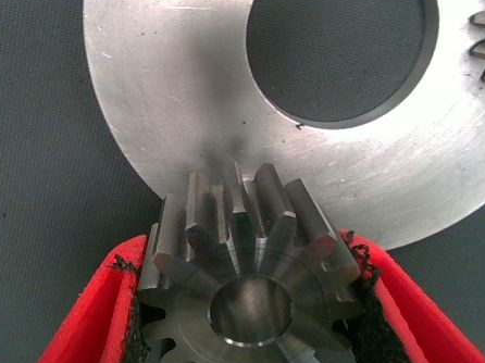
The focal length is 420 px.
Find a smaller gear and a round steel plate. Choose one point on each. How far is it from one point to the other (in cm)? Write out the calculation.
Smaller gear: at (249, 298), depth ~ 8.0 cm
Round steel plate: at (169, 55), depth ~ 11.2 cm
Gap across the image ~ 5.6 cm
Depth gap = 11.2 - 8.0 = 3.2 cm
Straight-line distance = sqrt(gap across the image**2 + depth gap**2) = sqrt(5.6**2 + 3.2**2) = 6.4 cm
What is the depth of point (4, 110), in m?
0.126
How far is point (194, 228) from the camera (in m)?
0.074
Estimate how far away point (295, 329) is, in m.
0.080
